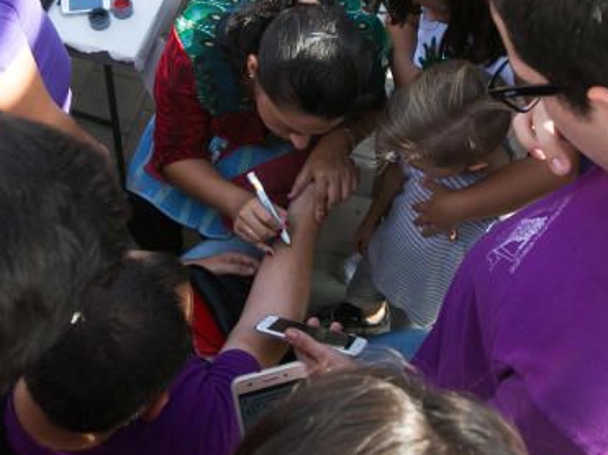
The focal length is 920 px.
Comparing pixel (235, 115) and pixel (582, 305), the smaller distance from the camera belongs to pixel (582, 305).
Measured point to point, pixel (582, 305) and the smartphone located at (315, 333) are 0.593m apart.
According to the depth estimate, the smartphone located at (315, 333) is 1.323m from the camera.
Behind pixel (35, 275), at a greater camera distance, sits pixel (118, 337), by 0.287m.
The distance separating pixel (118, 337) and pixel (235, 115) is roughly 0.544m.
